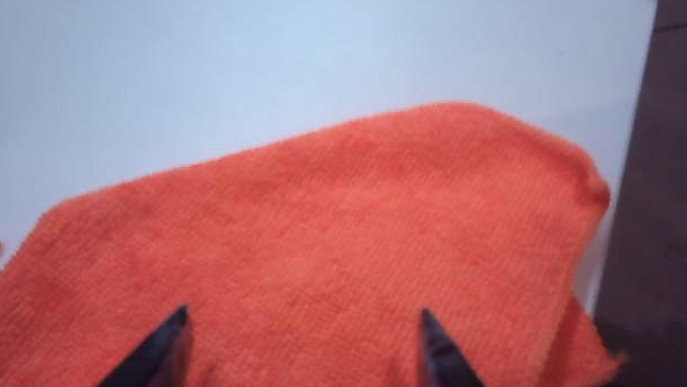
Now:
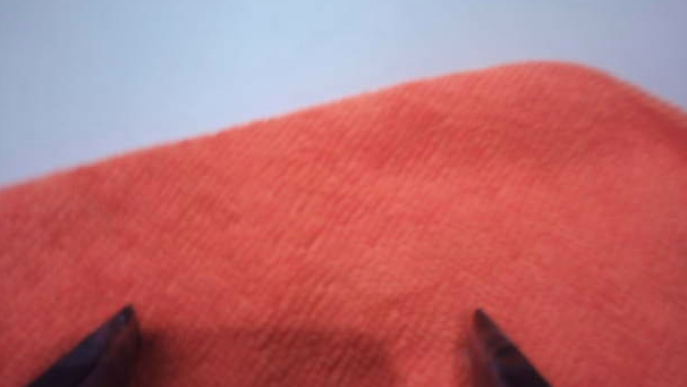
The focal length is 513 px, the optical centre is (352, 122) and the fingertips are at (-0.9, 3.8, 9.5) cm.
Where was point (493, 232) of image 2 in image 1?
[410, 219]
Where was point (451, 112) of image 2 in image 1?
[383, 142]
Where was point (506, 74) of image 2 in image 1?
[420, 112]
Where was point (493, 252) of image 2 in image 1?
[410, 231]
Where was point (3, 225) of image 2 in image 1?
[72, 224]
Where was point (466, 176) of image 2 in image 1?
[393, 185]
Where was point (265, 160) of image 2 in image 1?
[253, 182]
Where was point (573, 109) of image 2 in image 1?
[467, 135]
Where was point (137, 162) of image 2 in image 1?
[162, 181]
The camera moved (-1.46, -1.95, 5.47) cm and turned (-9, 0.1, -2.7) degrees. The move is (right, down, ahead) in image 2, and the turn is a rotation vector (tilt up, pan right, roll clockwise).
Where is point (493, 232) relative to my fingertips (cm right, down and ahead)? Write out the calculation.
Same point in image 1: (410, 219)
Lens distortion: small
Without the rotation = (410, 219) rotated by (9, -0.1, 2.7) degrees = (405, 140)
Shift in y = 140 − 232 = -92 px
Pixels from centre = 140 − 122 = 18 px
Depth = (focal length × move down − pixels from centre × move ahead) / shift = (513 × (-1.95) − 18 × 5.47) / (-92) = (-1000.35 − 98.46) / (-92) = -1098.81 / (-92) = 11.9 cm
Right of the camera = (x − centre x) × depth / focal length = (493 − 352) × 11.9 / 513 = 3.3 cm
Down from the camera = (y − centre y) × depth / focal length = (232 − 122) × 11.9 / 513 = 2.6 cm
From the fingertips = (right, down, depth) − fingertips = (3.3, 2.6, 11.9) − (-0.9, 3.8, 9.5) = (4.2, -1.2, 2.4) cm
Between the fingers? no
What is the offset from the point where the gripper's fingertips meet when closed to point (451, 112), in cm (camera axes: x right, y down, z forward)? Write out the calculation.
Same point in image 1: (383, 142)
Lens distortion: small
Without the rotation = (383, 142) rotated by (9, -0.1, 2.7) degrees = (383, 63)
Shift in x = 383 − 451 = -68 px
Pixels from centre = 383 − 352 = 31 px
Depth = (focal length × move right − pixels from centre × move ahead) / shift = (513 × (-1.46) − 31 × 5.47) / (-68) = (-748.98 − 169.57) / (-68) = -918.55 / (-68) = 13.5 cm
Right of the camera = (x − centre x) × depth / focal length = (451 − 352) × 13.5 / 513 = 2.6 cm
Down from the camera = (y − centre y) × depth / focal length = (112 − 122) × 13.5 / 513 = -0.3 cm
From the fingertips = (right, down, depth) − fingertips = (2.6, -0.3, 13.5) − (-0.9, 3.8, 9.5) = (3.5, -4.1, 4.0) cm
Between the fingers? no
